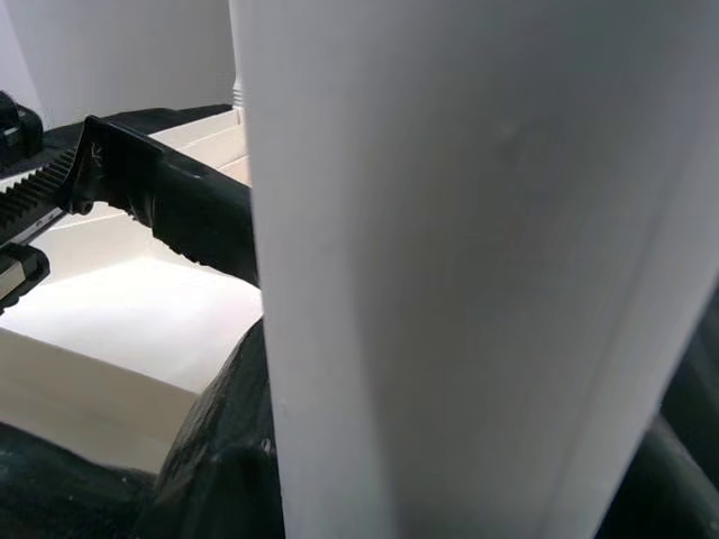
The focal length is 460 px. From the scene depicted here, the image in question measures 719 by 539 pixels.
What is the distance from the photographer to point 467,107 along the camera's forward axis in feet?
0.147

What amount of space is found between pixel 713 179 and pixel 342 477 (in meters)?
0.055

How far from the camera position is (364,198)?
0.163 feet

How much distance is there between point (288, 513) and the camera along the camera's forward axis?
0.060 m

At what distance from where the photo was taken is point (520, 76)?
1.70 inches

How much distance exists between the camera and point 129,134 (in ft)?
0.360

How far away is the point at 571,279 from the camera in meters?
0.049

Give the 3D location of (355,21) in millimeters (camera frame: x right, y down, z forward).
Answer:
(0, -23, 44)

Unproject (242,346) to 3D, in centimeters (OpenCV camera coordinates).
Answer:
(-1.8, 1.3, 7.0)

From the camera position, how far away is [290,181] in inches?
2.07

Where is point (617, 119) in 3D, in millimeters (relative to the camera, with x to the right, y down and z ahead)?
(25, -14, 44)

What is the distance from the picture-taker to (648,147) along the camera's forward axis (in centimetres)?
4.5

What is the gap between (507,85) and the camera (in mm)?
44

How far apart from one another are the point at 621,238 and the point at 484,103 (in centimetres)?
2.0
